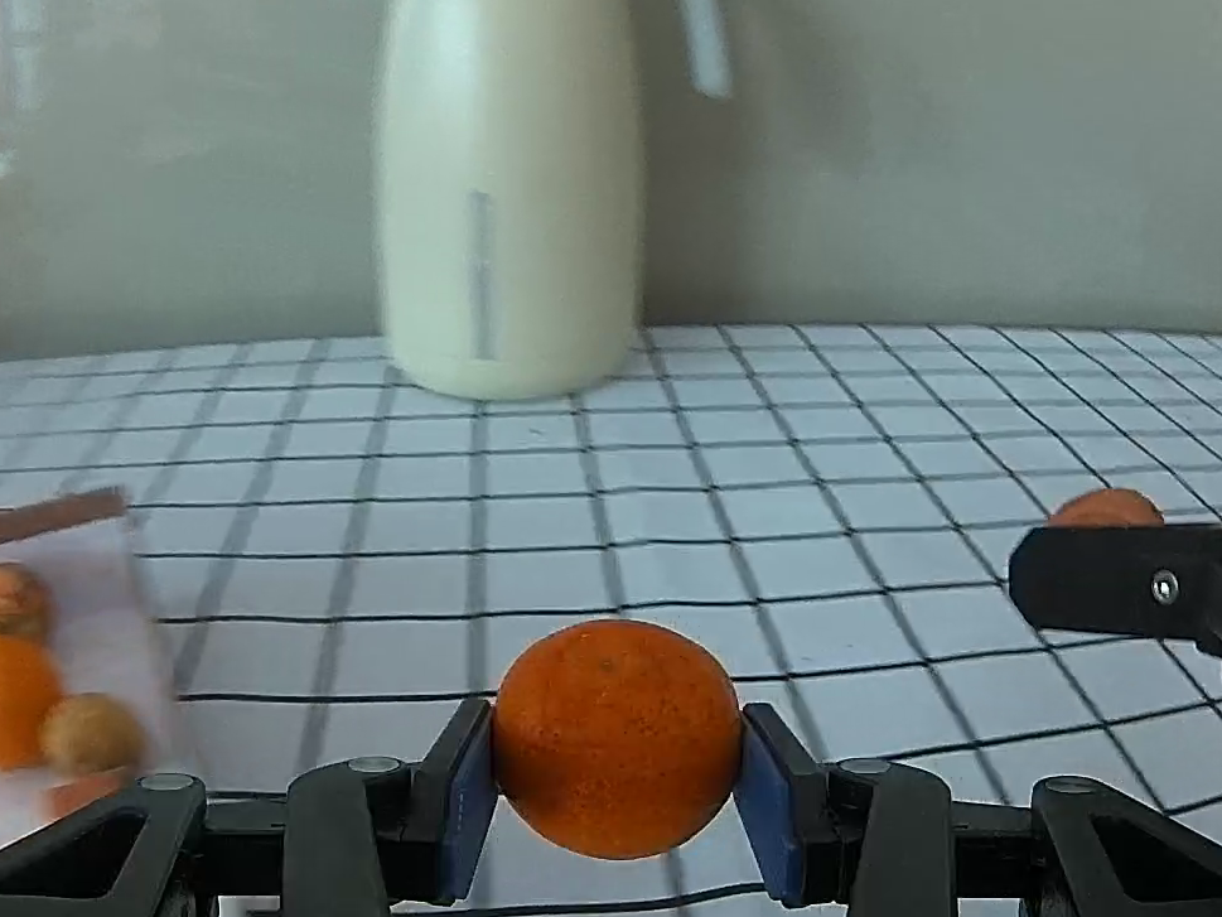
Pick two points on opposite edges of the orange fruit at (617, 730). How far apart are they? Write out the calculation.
Real size ≈ 3.4 cm
Endpoints: (617, 621), (617, 858)
Size in the image = 858 - 621 = 237 px
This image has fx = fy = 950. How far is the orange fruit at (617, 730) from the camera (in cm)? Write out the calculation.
Distance = focal length × real size / size in the image = 950 × 3.4 / 237 = 13.6 cm
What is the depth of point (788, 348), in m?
0.529
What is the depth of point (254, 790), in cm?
23.1
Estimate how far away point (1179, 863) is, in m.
0.074
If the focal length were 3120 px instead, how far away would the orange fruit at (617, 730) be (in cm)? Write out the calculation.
Distance = focal length × real size / size in the image = 3120 × 3.4 / 237 = 44.8 cm
